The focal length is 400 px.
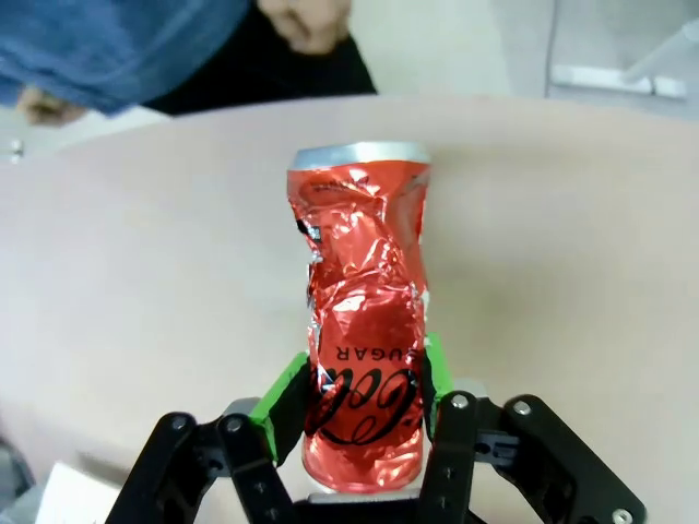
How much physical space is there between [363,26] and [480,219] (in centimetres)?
108.5

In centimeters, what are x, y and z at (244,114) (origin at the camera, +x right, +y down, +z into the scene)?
(-6.5, -9.7, 22.9)

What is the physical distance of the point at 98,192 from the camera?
263 mm

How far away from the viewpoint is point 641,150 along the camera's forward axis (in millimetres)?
180

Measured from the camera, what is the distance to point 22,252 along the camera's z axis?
0.975ft

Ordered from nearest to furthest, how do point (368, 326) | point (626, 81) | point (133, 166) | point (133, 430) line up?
point (368, 326)
point (133, 166)
point (133, 430)
point (626, 81)

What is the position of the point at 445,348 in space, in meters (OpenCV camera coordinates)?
(0.056, 0.046, 0.224)

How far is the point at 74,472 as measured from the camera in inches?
10.94

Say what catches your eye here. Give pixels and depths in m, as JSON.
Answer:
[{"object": "red can", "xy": [363, 328], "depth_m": 0.131}]

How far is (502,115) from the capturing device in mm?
197

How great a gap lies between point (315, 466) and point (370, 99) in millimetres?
187

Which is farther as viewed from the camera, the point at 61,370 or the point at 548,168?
the point at 61,370

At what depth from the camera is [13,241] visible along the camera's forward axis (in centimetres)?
29.9

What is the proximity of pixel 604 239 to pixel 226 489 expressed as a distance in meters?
0.323

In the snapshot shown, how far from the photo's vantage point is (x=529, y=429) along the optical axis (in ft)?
0.300

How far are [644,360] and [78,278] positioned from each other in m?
0.425

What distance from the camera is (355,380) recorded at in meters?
0.132
